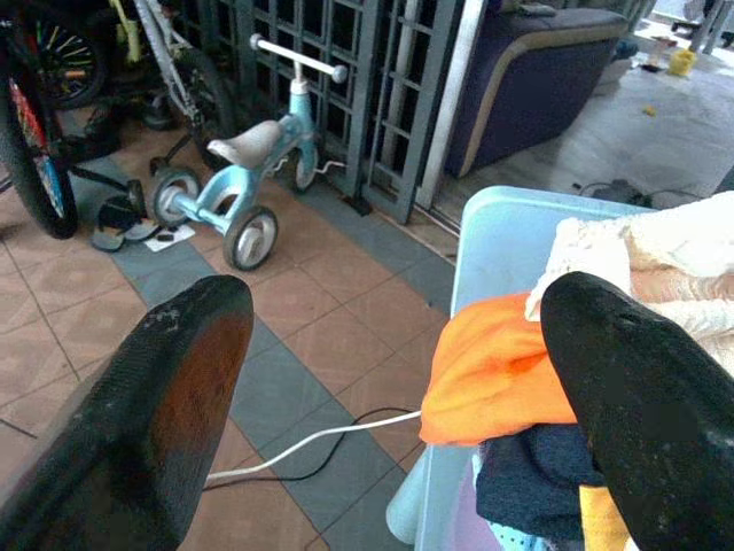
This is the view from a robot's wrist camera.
What's the range from the camera to the surface at (380, 152), in metres?
1.38
does the surface at (338, 421) sit closer to the lens than the surface at (439, 173) does
True or false?
true
Depth of the surface at (127, 239) from the viewer, in metres?
1.23
What's the range from the camera to the surface at (249, 525), in metres?
0.80
Which sits further from the lens, the surface at (539, 239) or the surface at (196, 125)?
surface at (196, 125)
what is distance between the surface at (380, 152) and the surface at (127, 239)
Measure in metres.
0.74
